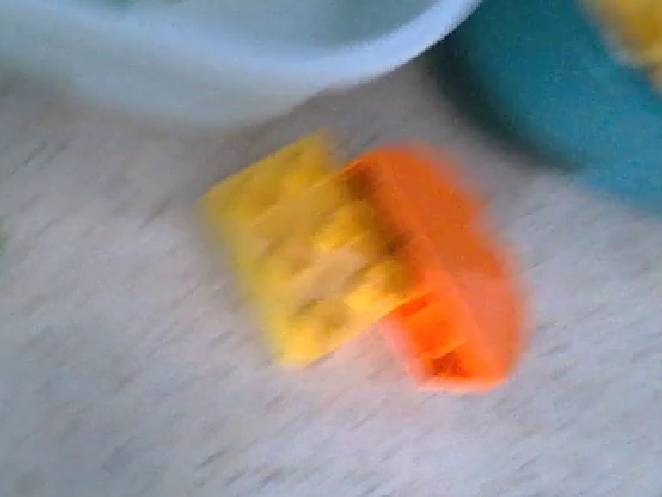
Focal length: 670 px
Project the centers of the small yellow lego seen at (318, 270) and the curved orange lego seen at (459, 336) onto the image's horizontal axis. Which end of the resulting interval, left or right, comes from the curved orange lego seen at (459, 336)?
Right
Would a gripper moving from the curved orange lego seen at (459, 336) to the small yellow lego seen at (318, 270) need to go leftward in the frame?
Yes
